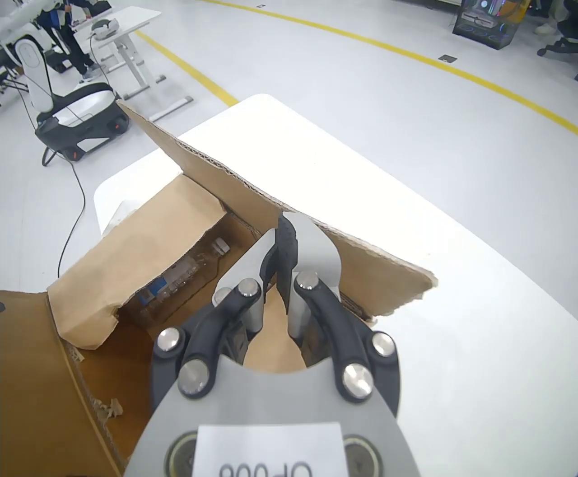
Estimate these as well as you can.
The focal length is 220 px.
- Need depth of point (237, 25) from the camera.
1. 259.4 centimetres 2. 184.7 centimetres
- 1
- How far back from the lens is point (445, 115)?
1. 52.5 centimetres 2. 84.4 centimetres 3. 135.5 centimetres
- 3
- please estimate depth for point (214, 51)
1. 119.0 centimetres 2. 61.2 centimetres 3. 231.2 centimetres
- 3
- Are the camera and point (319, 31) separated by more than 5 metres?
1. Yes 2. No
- 2
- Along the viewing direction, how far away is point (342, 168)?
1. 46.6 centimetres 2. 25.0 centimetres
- 1
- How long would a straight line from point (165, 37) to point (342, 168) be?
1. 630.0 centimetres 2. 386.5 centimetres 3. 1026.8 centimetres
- 2
